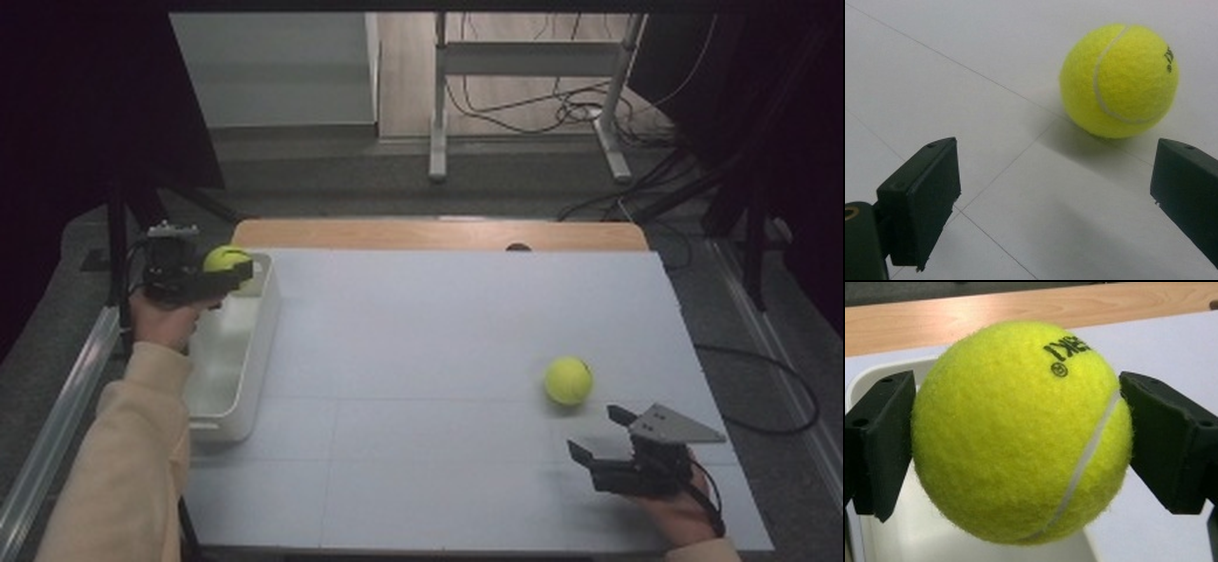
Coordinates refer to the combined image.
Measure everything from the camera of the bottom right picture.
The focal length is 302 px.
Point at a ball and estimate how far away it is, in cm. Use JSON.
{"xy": [1018, 430], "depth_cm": 7.6}
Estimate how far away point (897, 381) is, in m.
0.098
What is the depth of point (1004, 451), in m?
0.077
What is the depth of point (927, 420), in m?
0.089
